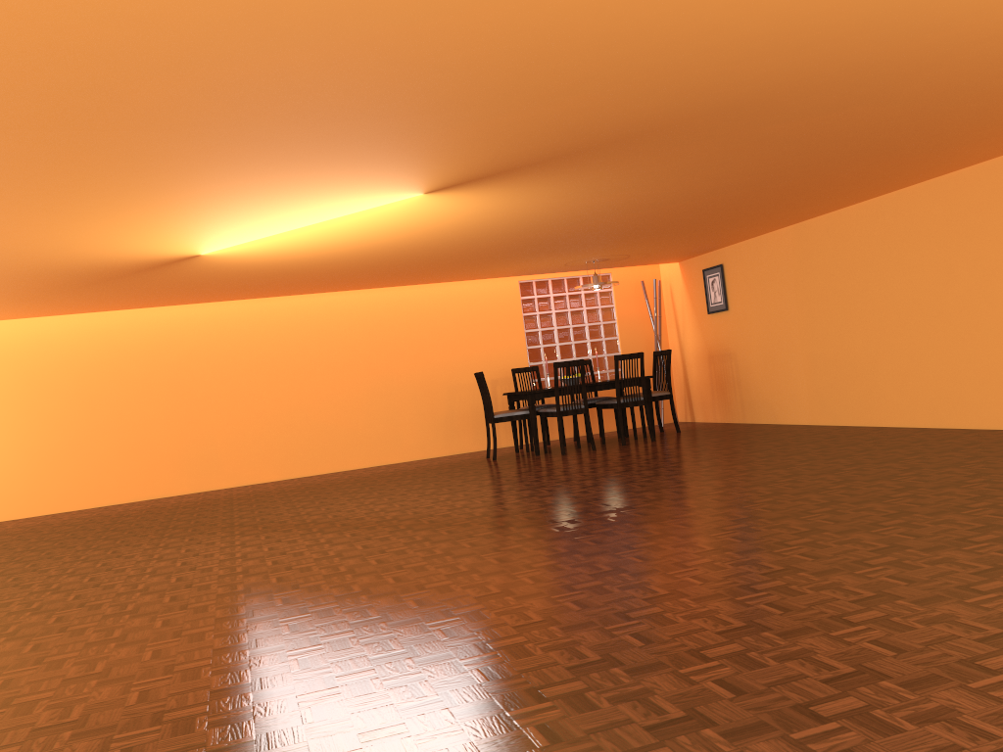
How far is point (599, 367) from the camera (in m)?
8.191
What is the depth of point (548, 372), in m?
7.948
